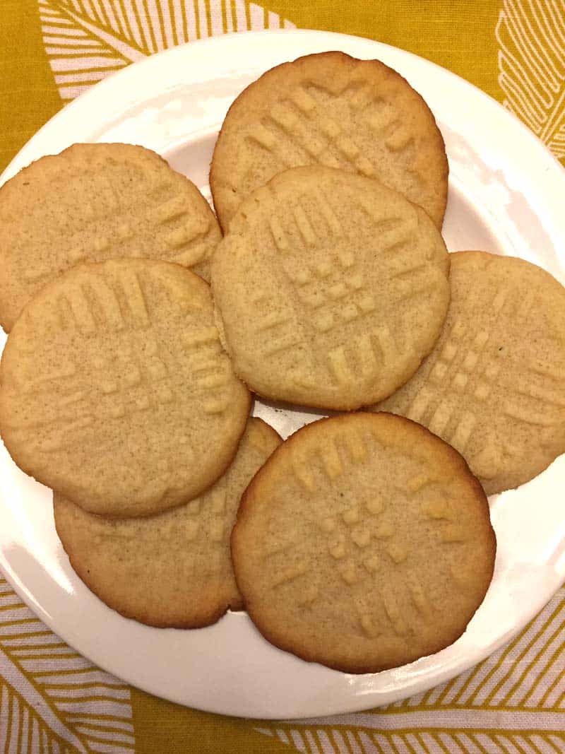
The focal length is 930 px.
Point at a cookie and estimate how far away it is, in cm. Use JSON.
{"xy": [362, 544], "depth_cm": 25.7}
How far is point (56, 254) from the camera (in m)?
0.27
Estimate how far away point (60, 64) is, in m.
0.31
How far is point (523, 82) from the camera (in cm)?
31.2
